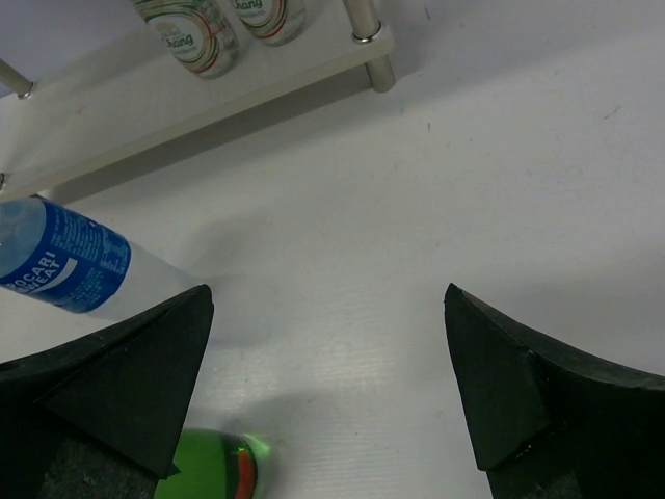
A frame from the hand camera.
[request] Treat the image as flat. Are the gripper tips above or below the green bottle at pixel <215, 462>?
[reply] above
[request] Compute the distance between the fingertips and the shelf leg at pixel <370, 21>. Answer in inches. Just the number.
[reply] 12
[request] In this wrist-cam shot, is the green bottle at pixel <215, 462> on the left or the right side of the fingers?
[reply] left
